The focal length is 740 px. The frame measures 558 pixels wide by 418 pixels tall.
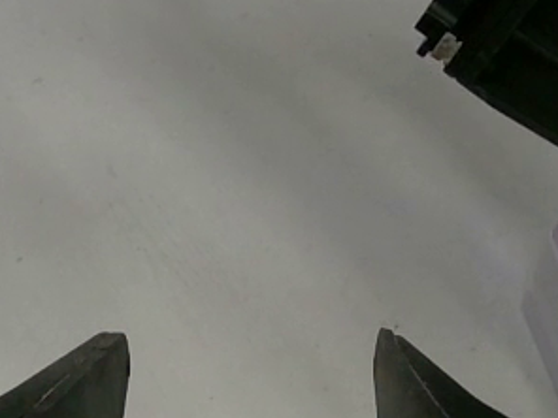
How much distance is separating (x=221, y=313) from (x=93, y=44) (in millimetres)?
239

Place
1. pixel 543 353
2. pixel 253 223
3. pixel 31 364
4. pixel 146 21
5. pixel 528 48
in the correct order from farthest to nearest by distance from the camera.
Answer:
pixel 146 21 → pixel 253 223 → pixel 31 364 → pixel 543 353 → pixel 528 48

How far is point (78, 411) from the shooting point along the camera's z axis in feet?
0.372

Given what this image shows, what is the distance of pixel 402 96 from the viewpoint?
1.587ft

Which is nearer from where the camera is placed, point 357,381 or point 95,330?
point 357,381

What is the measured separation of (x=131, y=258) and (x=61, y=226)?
0.052 m

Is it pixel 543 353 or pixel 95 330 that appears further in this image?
pixel 95 330

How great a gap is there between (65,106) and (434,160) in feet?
0.813

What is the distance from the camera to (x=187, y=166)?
46.8 centimetres

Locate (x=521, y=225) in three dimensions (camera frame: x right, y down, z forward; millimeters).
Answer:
(139, 9, 423)

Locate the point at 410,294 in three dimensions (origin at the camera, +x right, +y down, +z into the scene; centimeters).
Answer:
(7.2, 4.8, 40.5)

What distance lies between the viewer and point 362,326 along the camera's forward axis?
39.6cm

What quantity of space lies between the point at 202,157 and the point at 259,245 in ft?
0.252

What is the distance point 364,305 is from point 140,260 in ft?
0.437

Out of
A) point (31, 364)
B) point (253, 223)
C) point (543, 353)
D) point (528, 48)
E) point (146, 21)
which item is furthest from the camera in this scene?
point (146, 21)

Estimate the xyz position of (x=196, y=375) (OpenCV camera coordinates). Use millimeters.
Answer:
(-44, 89, 389)

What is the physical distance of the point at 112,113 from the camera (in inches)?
19.62

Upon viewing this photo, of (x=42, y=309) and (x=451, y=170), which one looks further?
(x=451, y=170)

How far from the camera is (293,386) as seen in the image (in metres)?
0.380

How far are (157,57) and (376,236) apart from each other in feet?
0.686

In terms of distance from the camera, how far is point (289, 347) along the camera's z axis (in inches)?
15.48

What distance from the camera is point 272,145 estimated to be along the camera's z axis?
47.1cm

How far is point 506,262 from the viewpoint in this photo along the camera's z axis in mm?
410
